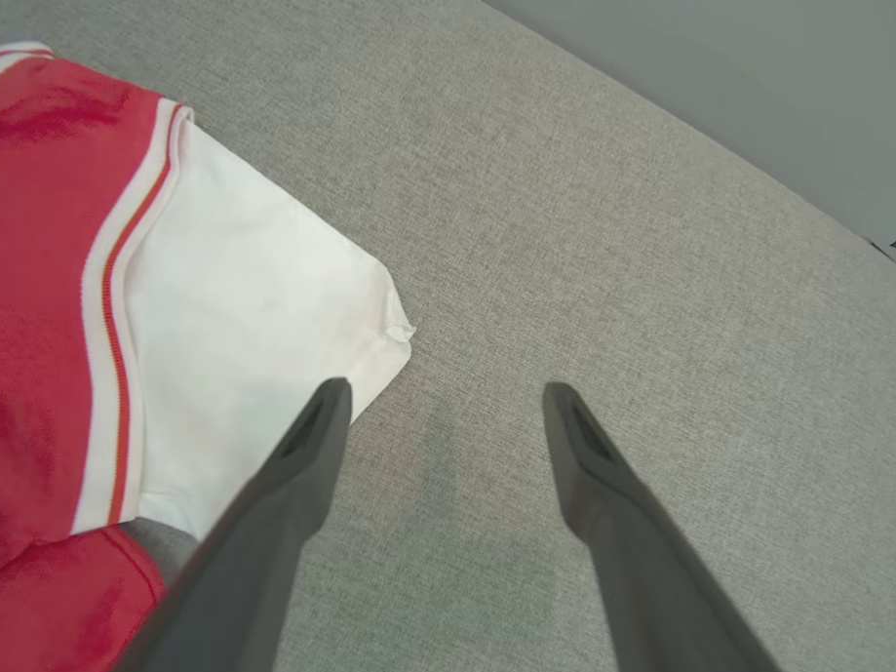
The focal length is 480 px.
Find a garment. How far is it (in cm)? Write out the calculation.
Position in the image: (89, 308)
Edges: (108, 78), (108, 616)
Size in pixels = 616 - 78 = 538 px
Real size: about 19.6 cm
Distance from the camera = focal length * real size / size in pixels = 480 * 19.6 / 538 = 17.5 cm
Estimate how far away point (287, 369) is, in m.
0.183
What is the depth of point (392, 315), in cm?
19.7
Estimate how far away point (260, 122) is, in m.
0.199
